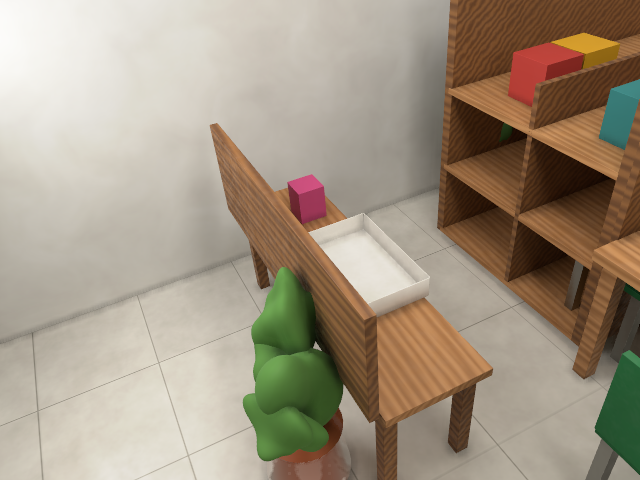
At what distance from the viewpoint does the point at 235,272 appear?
3371 mm

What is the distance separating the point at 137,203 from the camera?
2971 millimetres

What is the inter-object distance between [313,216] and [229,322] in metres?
0.794

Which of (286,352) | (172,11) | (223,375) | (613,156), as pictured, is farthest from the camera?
(223,375)

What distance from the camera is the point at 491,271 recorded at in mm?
3086

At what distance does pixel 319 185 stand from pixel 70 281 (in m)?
1.519

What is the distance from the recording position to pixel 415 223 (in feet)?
11.874

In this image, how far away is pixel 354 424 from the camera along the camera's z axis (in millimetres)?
2451

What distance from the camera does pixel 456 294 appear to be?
10.024 ft

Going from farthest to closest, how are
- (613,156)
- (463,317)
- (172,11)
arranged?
1. (463,317)
2. (172,11)
3. (613,156)

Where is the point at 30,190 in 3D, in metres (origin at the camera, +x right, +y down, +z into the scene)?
(-1.428, -0.244, 2.685)

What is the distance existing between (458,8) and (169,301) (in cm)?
222.5

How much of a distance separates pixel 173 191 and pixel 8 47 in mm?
1031

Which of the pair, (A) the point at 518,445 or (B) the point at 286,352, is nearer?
(B) the point at 286,352

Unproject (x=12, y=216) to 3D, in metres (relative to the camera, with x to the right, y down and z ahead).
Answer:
(-1.533, -0.117, 2.712)

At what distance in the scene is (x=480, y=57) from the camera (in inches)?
111.70

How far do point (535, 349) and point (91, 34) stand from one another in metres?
2.572

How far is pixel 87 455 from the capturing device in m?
2.439

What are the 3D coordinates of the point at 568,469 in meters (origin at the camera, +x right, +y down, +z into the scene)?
(1.007, 0.930, 2.204)

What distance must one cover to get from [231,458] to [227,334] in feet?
2.440

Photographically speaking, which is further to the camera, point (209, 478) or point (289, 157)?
point (289, 157)

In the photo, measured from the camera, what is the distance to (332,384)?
193.0 centimetres

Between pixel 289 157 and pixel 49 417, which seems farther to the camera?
pixel 289 157
